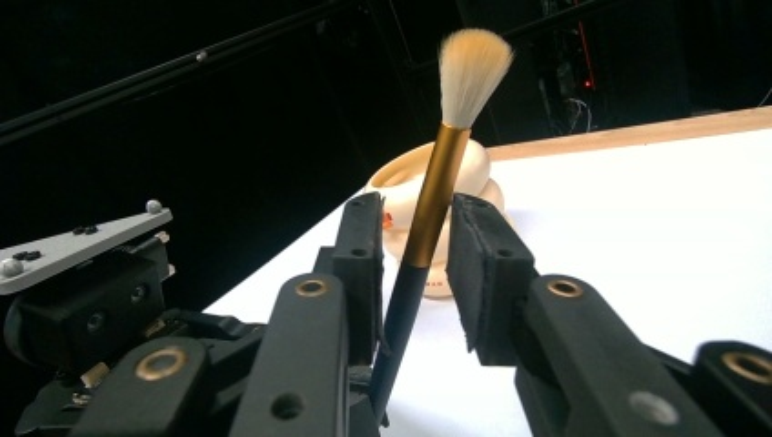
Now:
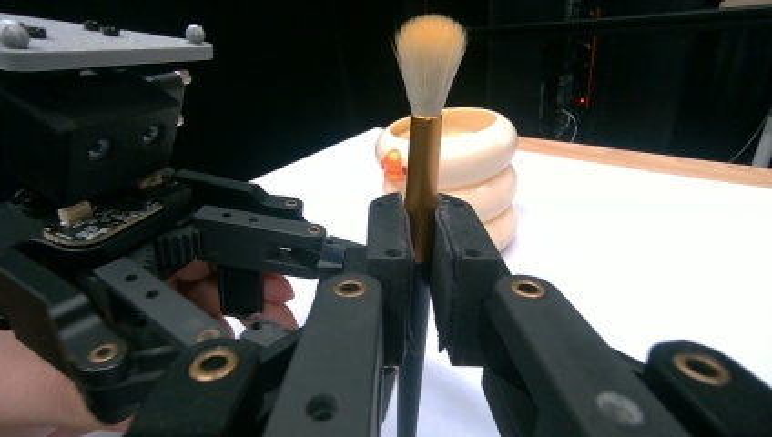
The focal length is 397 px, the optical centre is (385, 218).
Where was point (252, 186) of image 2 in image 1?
moved
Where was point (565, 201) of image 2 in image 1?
[565, 197]
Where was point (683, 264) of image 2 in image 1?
[690, 232]
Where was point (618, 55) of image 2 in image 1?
[608, 32]
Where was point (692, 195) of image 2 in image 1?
[691, 157]
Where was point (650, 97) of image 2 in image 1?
[655, 61]
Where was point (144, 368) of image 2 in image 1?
out of view
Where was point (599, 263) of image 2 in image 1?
[605, 251]
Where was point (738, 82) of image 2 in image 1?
[743, 20]
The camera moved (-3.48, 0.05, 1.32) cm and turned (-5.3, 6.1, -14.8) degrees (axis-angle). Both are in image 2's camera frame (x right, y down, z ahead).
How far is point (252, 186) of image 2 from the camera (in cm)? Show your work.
In image 1: it moved, so can't triangulate
Depth ≈ 16.7 cm
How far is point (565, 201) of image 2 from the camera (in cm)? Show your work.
In image 1: (565, 197)
Lens distortion: small
With the camera's turn undone = (565, 197) rotated by (5.3, -6.1, 14.8) degrees = (521, 202)
Parallax in x = 521 - 565 = -44 px
Pixels from centre = 521 - 385 = 136 px
Depth = (focal length × move right - pixels from centre × move ahead) / parallax = (397 × (-3.48) - 136 × 1.32) / (-44) = (-1381.56 - 179.52) / (-44) = -1561.08 / (-44) = 35.5 cm
